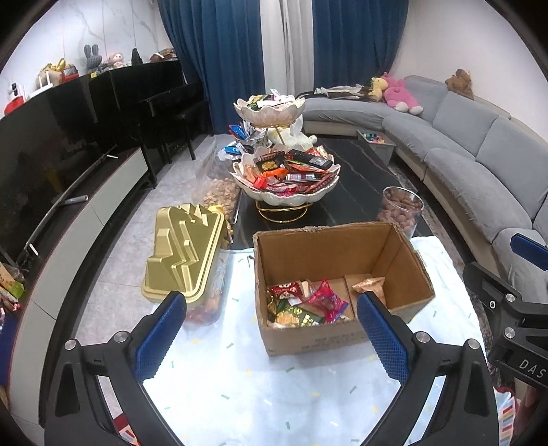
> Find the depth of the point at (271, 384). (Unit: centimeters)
27.7 cm
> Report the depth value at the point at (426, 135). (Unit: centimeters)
108.1 cm
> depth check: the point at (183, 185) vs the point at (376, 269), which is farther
the point at (183, 185)
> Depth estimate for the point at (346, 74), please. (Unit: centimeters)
186.1 cm
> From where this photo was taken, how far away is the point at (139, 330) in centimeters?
6.9 cm
